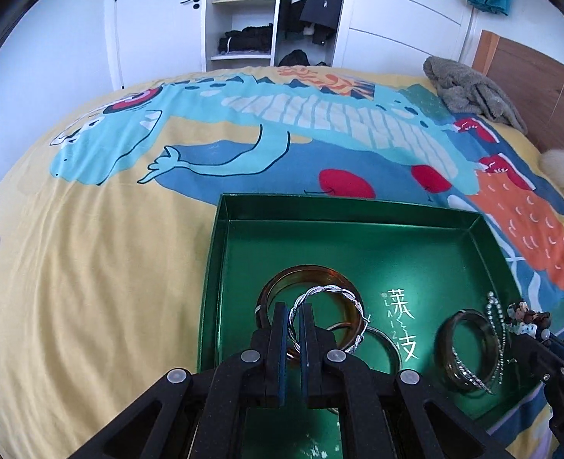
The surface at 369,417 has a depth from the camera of 4.6 centimetres.
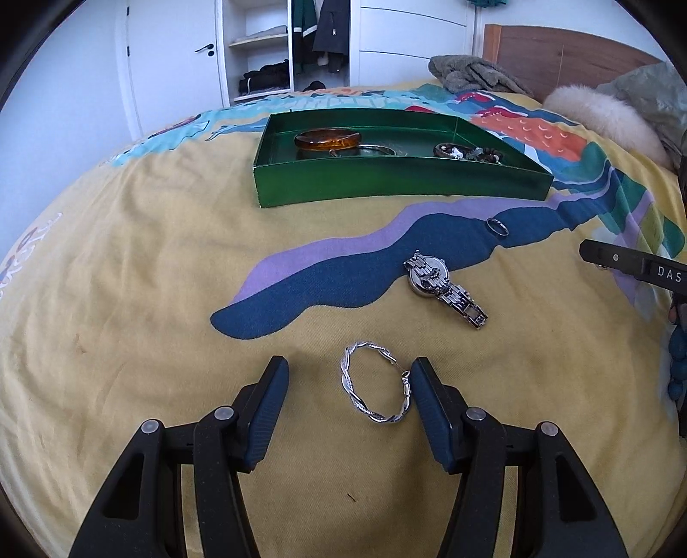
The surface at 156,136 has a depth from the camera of 49.9 centimetres.
